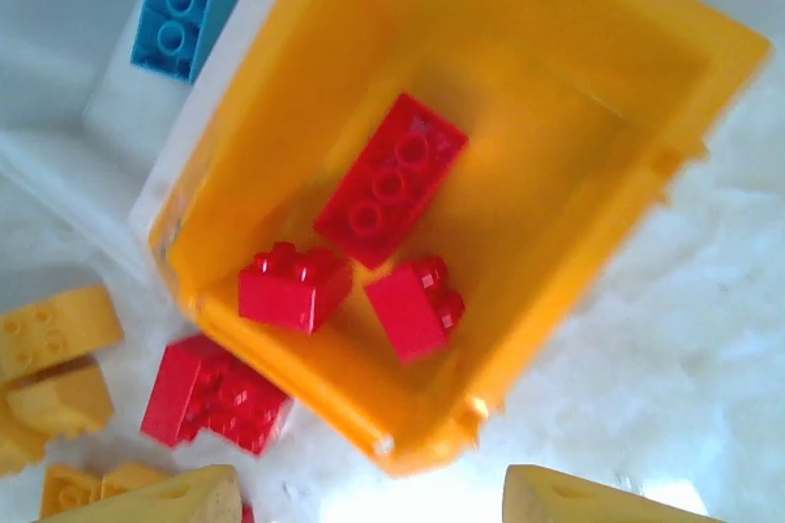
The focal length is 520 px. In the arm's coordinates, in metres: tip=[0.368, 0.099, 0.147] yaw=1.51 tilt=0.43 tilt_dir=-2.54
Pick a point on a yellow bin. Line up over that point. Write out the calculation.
Yellow bin: pixel (586, 85)
Where the gripper would land: (453, 342)
Offset right in the image ≈ 0.050 m
Offset up in the image ≈ 0.103 m
Image right, in the arm's axes = (cos(yaw), sin(yaw)) = (cos(1.51), sin(1.51)) = (0.061, 0.998)
Image up, in the arm's axes = (-sin(yaw), cos(yaw)) = (-0.998, 0.061)
Move = offset right * image right + offset up * image up = 0.050 * (0.061, 0.998) + 0.103 * (-0.998, 0.061) = (-0.100, 0.056) m
New position = tip + move = (0.368, 0.099) + (-0.100, 0.056) = (0.268, 0.155) m
Distance to move = sqrt((-0.100)^2 + 0.056^2) = 0.115 m
Lined up before moving (within 0.02 m)? 0.115 >= 0.02, so no
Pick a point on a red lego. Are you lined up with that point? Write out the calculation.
Red lego: pixel (386, 192)
Where the gripper would land: (453, 342)
Offset right in the image ≈ -0.025 m
Offset up in the image ≈ 0.063 m
Image right, in the arm's axes = (cos(yaw), sin(yaw)) = (cos(1.51), sin(1.51)) = (0.061, 0.998)
Image up, in the arm's axes = (-sin(yaw), cos(yaw)) = (-0.998, 0.061)
Move = offset right * image right + offset up * image up = -0.025 * (0.061, 0.998) + 0.063 * (-0.998, 0.061) = (-0.064, -0.021) m
New position = tip + move = (0.368, 0.099) + (-0.064, -0.021) = (0.304, 0.078) m
Distance to move = sqrt((-0.064)^2 + (-0.021)^2) = 0.067 m
Lined up (within 0.02 m)? 0.067 >= 0.02, so no
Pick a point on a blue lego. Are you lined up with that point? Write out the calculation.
Blue lego: pixel (187, 11)
Where the gripper would land: (453, 342)
Offset right in the image ≈ -0.108 m
Offset up in the image ≈ 0.140 m
Image right, in the arm's axes = (cos(yaw), sin(yaw)) = (cos(1.51), sin(1.51)) = (0.061, 0.998)
Image up, in the arm's axes = (-sin(yaw), cos(yaw)) = (-0.998, 0.061)
Move = offset right * image right + offset up * image up = -0.108 * (0.061, 0.998) + 0.140 * (-0.998, 0.061) = (-0.146, -0.099) m
New position = tip + move = (0.368, 0.099) + (-0.146, -0.099) = (0.222, 0.000) m
Distance to move = sqrt((-0.146)^2 + (-0.099)^2) = 0.176 m
Lined up (within 0.02 m)? 0.176 >= 0.02, so no
